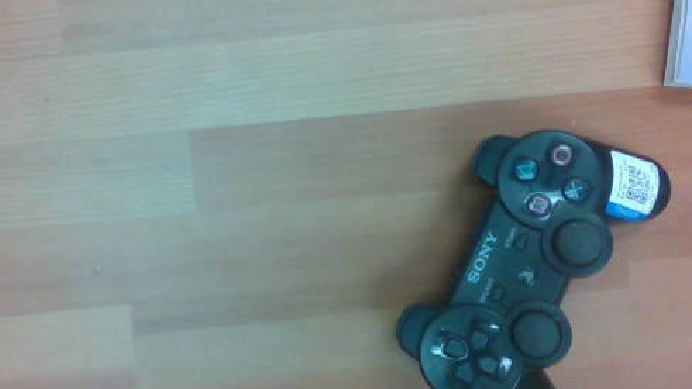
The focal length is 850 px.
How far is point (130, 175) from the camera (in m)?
0.43
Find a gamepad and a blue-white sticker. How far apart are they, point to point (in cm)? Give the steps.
Gamepad: pixel (484, 346), depth ≈ 38.1 cm
Blue-white sticker: pixel (634, 176), depth ≈ 38.7 cm
Gap in the image plane ≈ 10.2 cm
Depth gap = 38.7 - 38.1 = 0.6 cm
Distance = sqrt(gap in the image plane^2 + depth gap^2) = sqrt(10.2^2 + 0.6^2) = 10.2 cm
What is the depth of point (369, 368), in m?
0.43
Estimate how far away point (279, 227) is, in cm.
42.8
